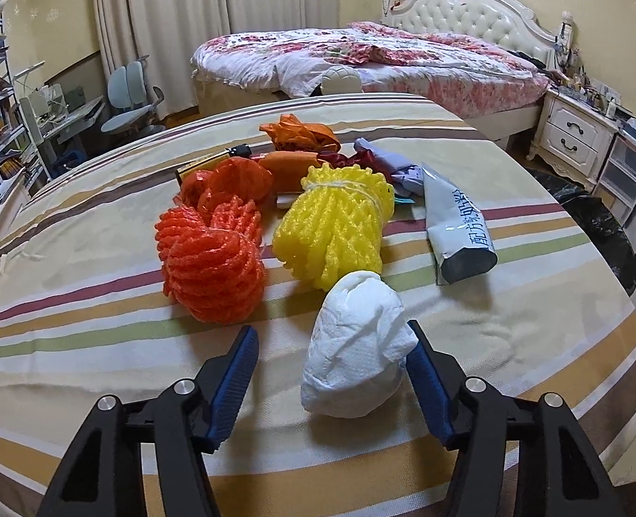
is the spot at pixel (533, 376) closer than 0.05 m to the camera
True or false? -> false
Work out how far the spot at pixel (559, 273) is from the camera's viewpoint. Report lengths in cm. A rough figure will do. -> I'd estimate 15 cm.
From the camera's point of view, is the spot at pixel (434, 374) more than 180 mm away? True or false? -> false
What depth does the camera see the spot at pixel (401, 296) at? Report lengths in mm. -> About 145 mm.
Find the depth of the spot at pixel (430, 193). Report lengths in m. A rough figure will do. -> Roughly 0.17 m.
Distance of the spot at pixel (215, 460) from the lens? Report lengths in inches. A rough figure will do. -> 4 in from the camera.
